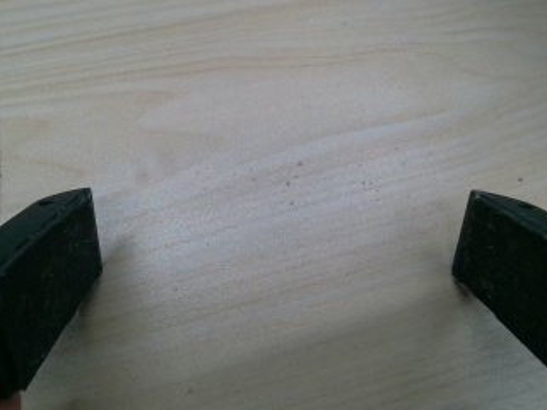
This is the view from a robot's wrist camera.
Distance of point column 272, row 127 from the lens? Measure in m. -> Roughly 0.150 meters from the viewpoint.
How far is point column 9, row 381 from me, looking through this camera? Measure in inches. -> About 2.5 inches from the camera.
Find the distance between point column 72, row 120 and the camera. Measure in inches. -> Point column 72, row 120 sits about 5.7 inches away.
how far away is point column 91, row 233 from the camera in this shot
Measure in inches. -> Close to 3.6 inches.
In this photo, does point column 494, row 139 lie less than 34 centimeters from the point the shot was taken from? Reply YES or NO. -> YES
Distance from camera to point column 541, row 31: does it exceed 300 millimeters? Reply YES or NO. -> NO
